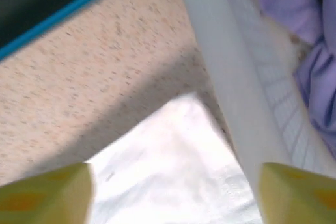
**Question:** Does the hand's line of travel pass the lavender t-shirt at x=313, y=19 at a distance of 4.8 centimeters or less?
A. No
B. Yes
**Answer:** A

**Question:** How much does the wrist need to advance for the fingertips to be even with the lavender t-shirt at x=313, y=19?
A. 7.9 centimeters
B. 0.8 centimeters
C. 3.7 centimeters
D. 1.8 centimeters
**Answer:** A

